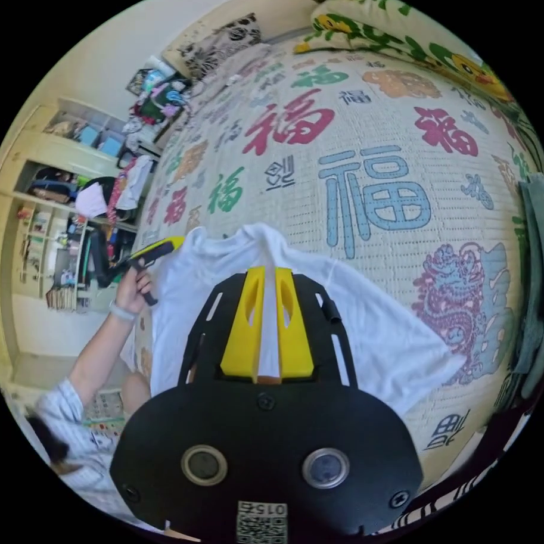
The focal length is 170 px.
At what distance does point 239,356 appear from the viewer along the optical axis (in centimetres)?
6.3

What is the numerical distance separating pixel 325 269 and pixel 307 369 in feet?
0.51

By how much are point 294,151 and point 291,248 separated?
176 millimetres

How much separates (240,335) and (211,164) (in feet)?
1.54

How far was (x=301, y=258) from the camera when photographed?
0.696ft

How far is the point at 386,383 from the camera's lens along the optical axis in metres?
0.14

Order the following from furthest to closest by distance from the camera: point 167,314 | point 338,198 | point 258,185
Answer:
1. point 167,314
2. point 258,185
3. point 338,198

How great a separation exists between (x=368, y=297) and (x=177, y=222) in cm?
49.1

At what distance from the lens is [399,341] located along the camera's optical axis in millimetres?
142

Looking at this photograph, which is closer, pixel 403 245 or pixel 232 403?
pixel 232 403

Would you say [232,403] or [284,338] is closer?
[232,403]

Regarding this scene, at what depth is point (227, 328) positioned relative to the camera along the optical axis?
7.4 centimetres

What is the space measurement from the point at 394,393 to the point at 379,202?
226mm

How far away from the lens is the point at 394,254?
158 millimetres

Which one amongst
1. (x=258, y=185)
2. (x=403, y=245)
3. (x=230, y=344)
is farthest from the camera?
(x=258, y=185)

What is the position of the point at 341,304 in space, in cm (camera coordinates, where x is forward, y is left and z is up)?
(18.2, -8.0, -3.7)

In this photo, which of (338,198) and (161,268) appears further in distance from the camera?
(161,268)

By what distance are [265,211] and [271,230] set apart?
43mm

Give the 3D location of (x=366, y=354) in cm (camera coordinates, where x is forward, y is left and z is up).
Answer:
(15.8, -10.6, -9.2)

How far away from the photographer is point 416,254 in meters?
0.14

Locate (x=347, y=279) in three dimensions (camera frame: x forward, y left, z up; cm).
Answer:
(18.3, -8.7, -0.8)

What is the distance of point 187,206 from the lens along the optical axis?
0.41m

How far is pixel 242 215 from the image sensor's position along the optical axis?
0.28 metres
